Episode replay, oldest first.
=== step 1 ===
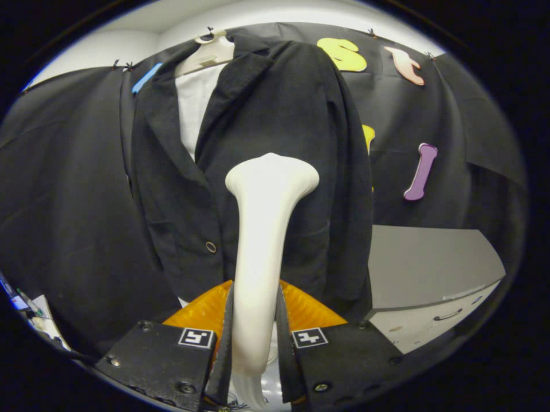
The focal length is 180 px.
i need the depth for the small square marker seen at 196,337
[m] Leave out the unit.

0.054

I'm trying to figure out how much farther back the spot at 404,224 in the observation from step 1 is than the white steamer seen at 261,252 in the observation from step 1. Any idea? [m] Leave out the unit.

0.542

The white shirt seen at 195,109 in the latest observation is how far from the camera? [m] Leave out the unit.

0.229

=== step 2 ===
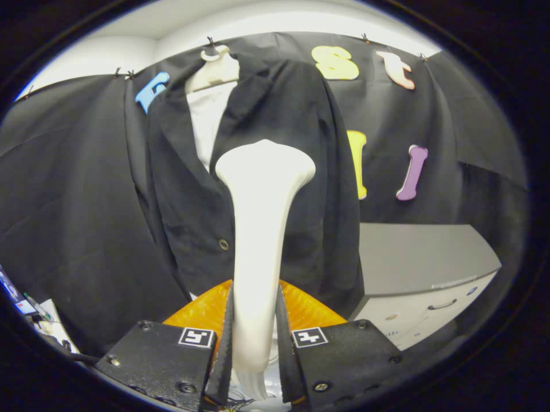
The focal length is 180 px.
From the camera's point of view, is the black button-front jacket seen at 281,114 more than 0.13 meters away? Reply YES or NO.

YES

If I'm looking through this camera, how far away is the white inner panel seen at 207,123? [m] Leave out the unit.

0.289

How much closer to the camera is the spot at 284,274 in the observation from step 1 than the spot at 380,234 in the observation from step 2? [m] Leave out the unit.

0.172

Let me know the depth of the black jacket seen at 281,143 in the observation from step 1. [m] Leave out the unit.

0.218

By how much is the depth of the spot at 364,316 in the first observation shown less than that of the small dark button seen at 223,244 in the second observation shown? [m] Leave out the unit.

0.108

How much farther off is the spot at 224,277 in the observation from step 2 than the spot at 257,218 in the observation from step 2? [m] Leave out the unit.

0.213

